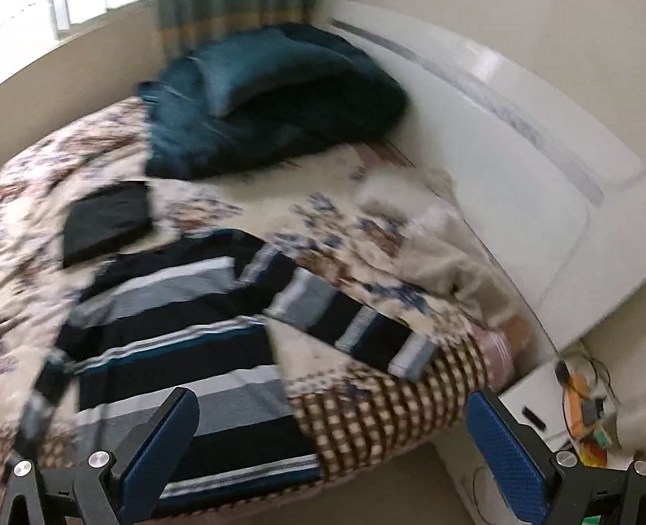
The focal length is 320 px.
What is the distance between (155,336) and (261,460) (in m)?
0.316

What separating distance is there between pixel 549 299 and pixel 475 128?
1.653ft

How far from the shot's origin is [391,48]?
97.1 centimetres

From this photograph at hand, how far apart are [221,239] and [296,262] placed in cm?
18.6

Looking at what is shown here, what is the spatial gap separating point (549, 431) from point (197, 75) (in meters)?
1.533

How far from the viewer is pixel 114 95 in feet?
4.418

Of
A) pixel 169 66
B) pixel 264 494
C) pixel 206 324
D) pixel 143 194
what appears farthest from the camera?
pixel 169 66

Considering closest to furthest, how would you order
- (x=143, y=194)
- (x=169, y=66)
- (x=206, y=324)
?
1. (x=206, y=324)
2. (x=143, y=194)
3. (x=169, y=66)

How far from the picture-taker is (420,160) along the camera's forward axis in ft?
3.259

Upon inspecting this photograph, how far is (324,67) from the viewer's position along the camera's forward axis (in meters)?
0.800

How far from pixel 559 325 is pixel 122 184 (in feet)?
4.140

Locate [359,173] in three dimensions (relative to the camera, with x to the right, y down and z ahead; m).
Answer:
(0.108, -0.272, 0.940)

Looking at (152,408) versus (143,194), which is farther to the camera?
(143,194)

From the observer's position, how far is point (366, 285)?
0.701m

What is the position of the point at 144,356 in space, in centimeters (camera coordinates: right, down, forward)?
(-35.0, 17.3, 53.4)

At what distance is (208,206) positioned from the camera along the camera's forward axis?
82.2cm

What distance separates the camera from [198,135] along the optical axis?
0.821 metres

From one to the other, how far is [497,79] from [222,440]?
1.043 m

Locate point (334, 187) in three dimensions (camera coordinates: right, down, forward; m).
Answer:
(0.032, -0.212, 0.891)

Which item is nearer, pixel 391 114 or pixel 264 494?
pixel 264 494

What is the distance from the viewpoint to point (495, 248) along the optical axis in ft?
2.606

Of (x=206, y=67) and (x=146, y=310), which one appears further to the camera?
(x=206, y=67)

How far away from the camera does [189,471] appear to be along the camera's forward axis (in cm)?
42.5
